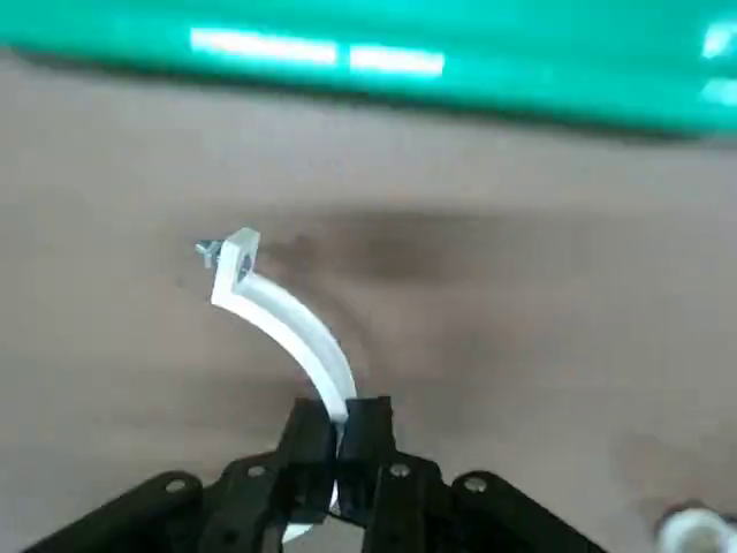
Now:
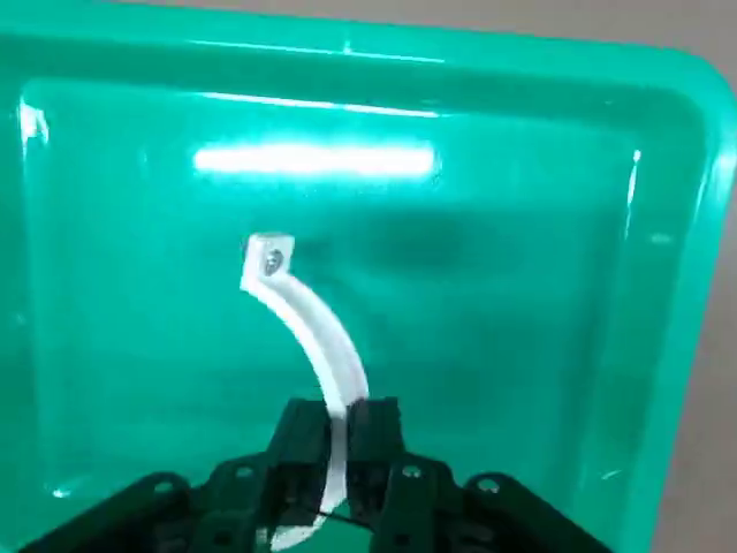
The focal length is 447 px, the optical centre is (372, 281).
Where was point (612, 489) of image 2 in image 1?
out of view
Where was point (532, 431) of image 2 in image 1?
out of view
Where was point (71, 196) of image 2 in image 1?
out of view
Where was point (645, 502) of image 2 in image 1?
out of view
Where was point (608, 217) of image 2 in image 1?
out of view
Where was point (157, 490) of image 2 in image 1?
on the gripper
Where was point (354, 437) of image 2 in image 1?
on the gripper
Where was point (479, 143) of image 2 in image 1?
out of view
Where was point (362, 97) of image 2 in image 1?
out of view
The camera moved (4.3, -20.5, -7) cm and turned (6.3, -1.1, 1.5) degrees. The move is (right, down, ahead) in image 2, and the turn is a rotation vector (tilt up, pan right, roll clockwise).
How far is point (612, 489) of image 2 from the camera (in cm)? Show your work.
Match in image 1: out of view, so can't triangulate
Depth ≈ 21.7 cm
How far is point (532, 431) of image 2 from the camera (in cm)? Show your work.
Match in image 1: out of view, so can't triangulate
Depth ≈ 22.9 cm
